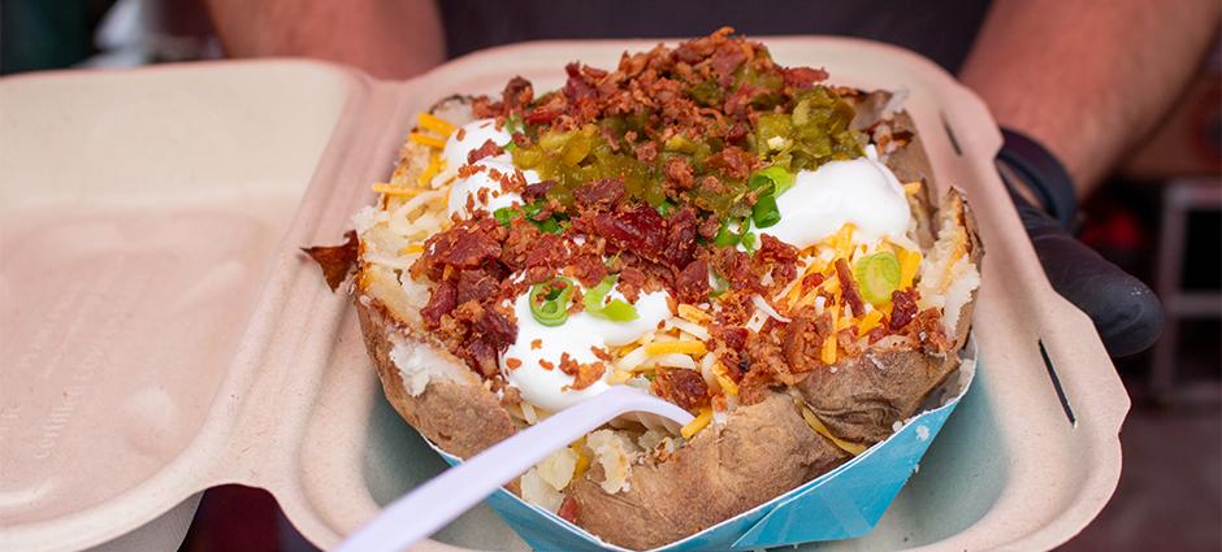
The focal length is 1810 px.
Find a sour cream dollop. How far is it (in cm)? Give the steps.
Location: (573, 346)
Edge pixels: (507, 378), (666, 303)
Size in the image = √((666 - 507)² + (378 - 303)²) = 176 px
Physical size ≈ 3.9 cm
Distance from the camera = focal length × physical size / size in the image = 1810 × 3.9 / 176 = 40.1 cm
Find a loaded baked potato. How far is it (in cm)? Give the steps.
Location: (667, 279)
Edge pixels: (360, 285), (974, 274)
Size in the image = √((974 - 360)² + (285 - 274)²) = 614 px
Physical size ≈ 14.2 cm
Distance from the camera = focal length × physical size / size in the image = 1810 × 14.2 / 614 = 41.9 cm
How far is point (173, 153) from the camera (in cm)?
56.2
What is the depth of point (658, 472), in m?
0.396
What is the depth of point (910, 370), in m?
0.404
